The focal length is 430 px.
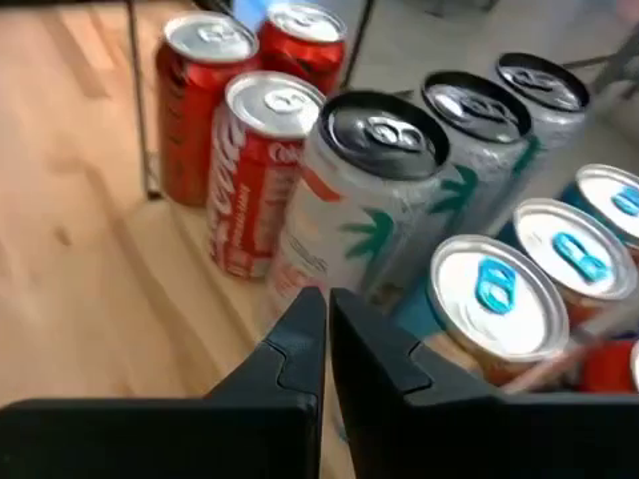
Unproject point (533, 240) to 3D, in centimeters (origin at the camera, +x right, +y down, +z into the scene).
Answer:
(8.8, 0.0, 18.5)

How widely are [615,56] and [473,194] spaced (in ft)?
9.885

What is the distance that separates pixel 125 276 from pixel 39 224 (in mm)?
86

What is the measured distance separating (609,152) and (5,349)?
2.778 meters

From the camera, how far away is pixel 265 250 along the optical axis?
0.263 metres

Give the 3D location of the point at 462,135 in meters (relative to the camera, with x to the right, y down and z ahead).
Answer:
(0.059, -0.044, 0.184)

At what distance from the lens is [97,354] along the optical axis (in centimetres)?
28.3

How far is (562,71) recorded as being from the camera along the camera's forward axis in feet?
0.817

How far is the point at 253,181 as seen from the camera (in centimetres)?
22.0

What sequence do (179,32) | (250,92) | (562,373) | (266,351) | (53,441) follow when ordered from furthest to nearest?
(179,32) > (250,92) > (562,373) > (266,351) > (53,441)

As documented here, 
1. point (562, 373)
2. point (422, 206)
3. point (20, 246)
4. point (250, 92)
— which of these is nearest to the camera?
point (422, 206)

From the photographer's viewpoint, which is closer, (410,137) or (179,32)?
(410,137)

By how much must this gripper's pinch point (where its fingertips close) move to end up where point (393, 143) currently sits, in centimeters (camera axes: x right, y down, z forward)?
(2.4, -5.5, 5.8)

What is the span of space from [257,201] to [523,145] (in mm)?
128

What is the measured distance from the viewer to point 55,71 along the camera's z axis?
0.454 m

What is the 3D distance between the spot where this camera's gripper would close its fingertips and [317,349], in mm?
37

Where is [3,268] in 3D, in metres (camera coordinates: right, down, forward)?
(-0.232, 0.021, 0.302)

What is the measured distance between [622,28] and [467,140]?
4511mm

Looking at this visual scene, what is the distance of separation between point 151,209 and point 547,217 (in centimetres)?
30.0

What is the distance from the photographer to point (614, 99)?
9.175 feet

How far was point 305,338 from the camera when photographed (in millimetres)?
77

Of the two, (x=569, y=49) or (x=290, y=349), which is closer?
(x=290, y=349)

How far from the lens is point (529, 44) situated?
2989 mm

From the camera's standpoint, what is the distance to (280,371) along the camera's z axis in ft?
0.212

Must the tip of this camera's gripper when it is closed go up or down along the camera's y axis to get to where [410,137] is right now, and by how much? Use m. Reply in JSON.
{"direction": "up", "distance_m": 0.059}

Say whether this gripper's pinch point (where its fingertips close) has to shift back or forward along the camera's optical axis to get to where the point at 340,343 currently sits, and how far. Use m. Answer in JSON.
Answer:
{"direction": "back", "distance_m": 0.018}
